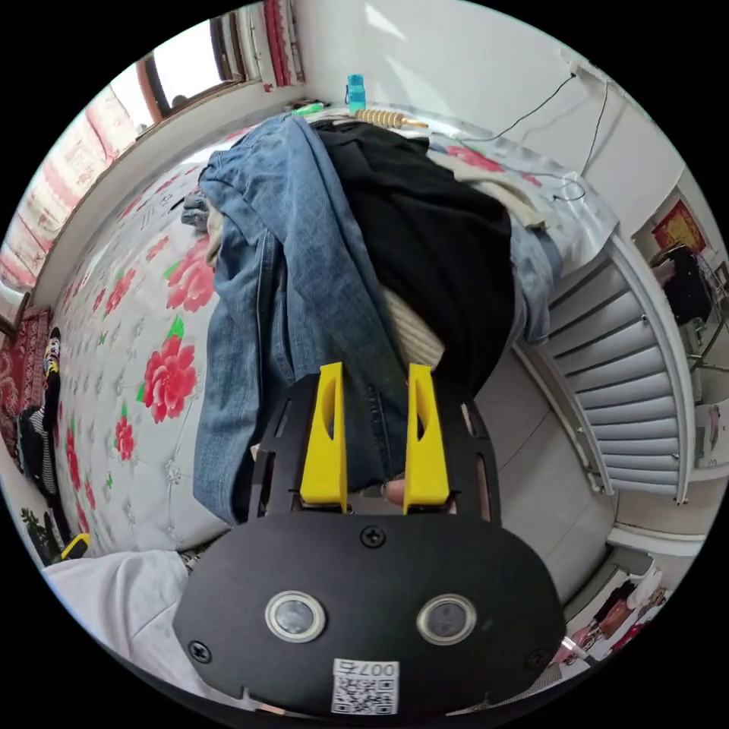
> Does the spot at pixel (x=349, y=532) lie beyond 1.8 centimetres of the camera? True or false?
True
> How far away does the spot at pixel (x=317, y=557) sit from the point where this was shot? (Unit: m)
0.040 metres
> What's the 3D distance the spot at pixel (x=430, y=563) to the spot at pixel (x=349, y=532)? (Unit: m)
0.022 metres
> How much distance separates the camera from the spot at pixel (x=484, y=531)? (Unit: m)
0.043 metres
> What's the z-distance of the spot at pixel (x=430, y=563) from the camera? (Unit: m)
0.038 metres
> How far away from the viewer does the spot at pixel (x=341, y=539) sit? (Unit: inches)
1.7 inches
